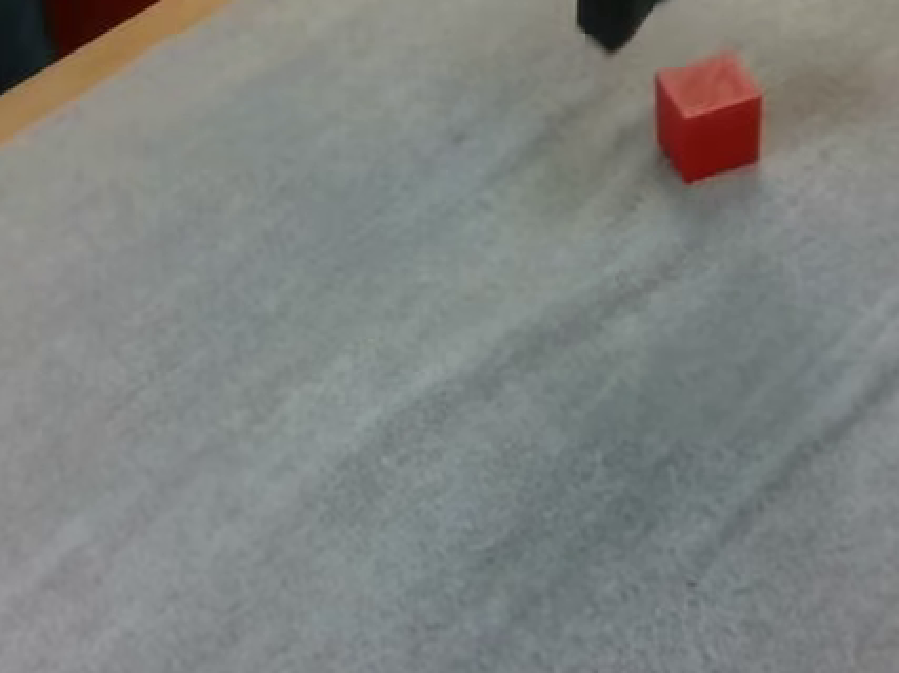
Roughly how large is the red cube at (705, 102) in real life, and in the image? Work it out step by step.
Actual size ≈ 4.7 cm
Edges: (694, 63), (725, 171)
Size in pixels = √((725 - 694)² + (171 - 63)²) = 112 px
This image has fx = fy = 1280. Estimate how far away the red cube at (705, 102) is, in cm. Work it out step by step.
Depth = focal length × actual size / size in pixels = 1280 × 4.7 / 112 = 53.7 cm
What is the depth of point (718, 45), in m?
0.60
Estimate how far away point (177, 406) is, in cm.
45.6
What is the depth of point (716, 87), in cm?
53.3
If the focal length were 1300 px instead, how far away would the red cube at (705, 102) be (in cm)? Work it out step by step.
Depth = focal length × actual size / size in pixels = 1300 × 4.7 / 112 = 54.6 cm
